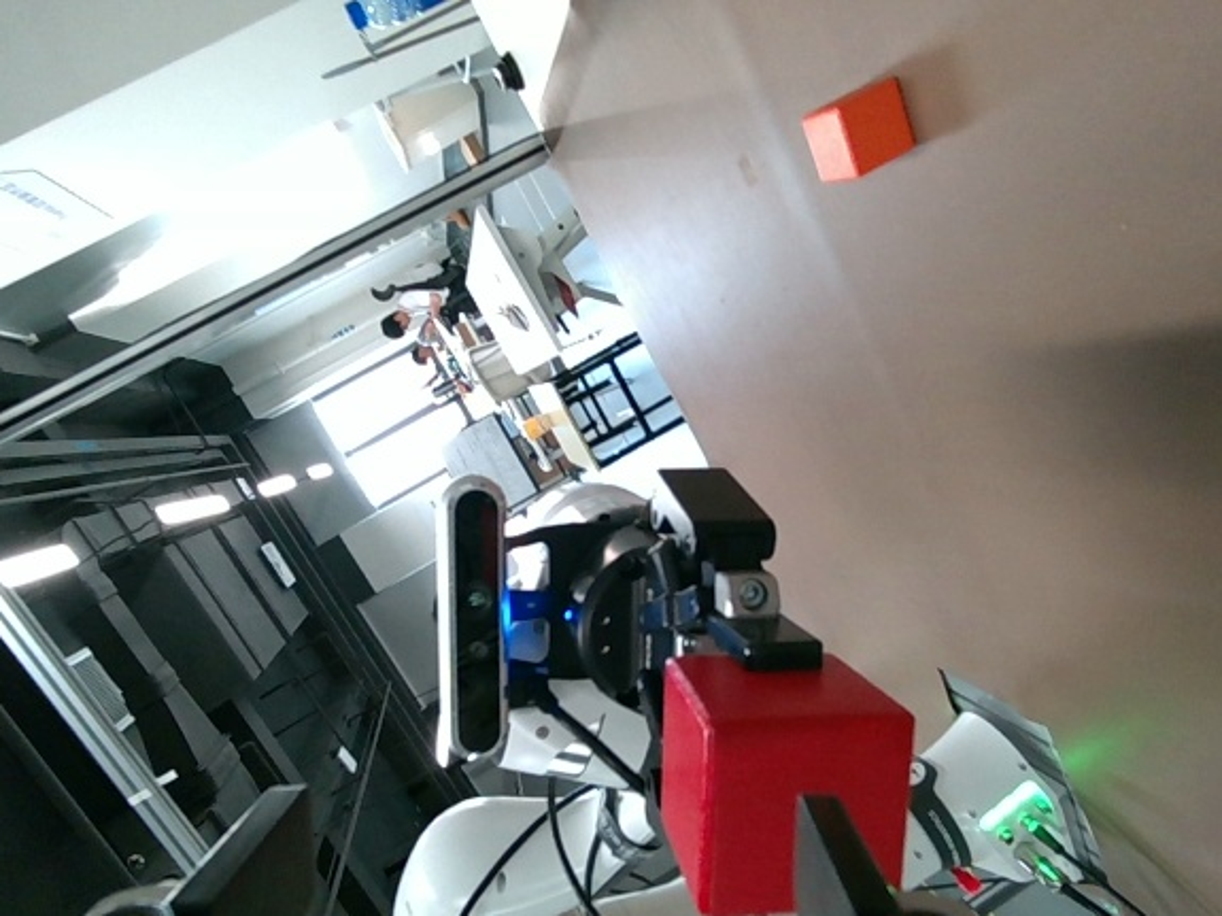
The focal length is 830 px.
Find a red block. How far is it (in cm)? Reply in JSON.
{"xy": [755, 742], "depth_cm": 23.0}
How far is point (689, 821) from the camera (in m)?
0.24
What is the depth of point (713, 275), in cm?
103.3
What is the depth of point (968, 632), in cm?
89.2
